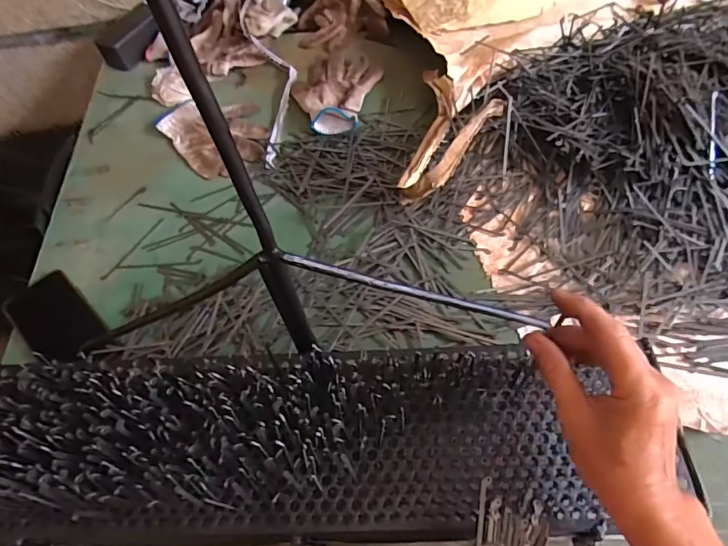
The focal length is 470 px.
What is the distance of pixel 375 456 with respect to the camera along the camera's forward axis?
0.368m

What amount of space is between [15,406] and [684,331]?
625mm

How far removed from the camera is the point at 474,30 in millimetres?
807

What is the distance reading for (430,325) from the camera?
0.515m

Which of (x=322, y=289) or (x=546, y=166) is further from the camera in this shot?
(x=546, y=166)

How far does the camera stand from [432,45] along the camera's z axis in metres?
0.702

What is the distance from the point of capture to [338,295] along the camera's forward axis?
557mm

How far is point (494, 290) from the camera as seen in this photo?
54.1 cm

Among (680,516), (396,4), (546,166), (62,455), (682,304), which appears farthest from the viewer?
(396,4)

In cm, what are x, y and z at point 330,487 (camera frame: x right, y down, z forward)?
(-2.5, 16.4, 36.2)

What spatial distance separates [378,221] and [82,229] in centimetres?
40.2

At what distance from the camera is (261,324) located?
0.542 meters

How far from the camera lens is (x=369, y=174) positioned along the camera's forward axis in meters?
0.649

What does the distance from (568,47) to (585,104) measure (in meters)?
0.124

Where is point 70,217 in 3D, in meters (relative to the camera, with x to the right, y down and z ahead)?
(-0.408, -0.077, 0.671)

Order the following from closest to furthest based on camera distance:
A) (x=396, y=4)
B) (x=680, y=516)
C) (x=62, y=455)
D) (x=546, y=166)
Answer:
(x=680, y=516)
(x=62, y=455)
(x=546, y=166)
(x=396, y=4)

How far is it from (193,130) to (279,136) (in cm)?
13.9

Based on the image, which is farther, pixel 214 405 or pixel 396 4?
pixel 396 4

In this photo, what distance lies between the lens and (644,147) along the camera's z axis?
586 mm

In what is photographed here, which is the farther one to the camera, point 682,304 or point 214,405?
point 682,304

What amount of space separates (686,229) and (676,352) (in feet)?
0.515

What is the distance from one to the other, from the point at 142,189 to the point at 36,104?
65.4 cm

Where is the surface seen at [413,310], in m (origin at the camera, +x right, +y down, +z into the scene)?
(0.056, 0.042, 0.531)
